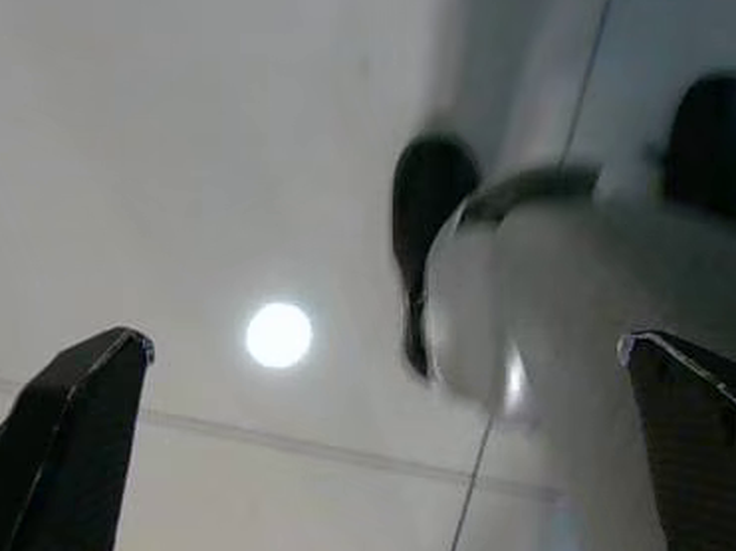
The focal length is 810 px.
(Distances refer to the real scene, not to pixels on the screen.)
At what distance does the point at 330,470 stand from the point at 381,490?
0.04 metres

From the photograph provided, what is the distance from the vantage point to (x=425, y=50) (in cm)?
54.8

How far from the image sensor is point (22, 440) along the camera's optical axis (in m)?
0.08

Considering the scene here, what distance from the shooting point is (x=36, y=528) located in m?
0.07

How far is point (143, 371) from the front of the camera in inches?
4.31

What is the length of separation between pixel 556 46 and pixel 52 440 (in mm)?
527

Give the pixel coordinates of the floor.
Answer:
(92,38)

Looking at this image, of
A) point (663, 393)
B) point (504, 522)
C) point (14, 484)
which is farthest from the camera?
point (504, 522)

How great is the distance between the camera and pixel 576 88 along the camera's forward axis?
559 mm

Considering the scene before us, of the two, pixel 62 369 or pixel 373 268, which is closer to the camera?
pixel 62 369

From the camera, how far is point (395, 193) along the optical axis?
1.913ft

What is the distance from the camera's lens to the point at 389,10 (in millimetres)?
540

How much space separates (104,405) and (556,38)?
20.25 inches

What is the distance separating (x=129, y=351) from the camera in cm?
10.3

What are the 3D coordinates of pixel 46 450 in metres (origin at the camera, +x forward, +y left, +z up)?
(0.078, 0.032, -0.017)

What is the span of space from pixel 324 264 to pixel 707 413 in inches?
19.46

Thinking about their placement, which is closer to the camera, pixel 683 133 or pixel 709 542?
pixel 709 542

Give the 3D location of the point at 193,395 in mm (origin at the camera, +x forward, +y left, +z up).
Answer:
(604, 133, -90)
